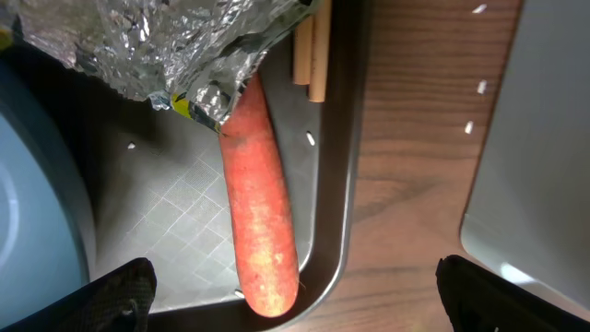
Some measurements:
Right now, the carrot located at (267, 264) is 0.037 meters from the gripper tips.
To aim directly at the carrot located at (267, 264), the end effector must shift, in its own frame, down.
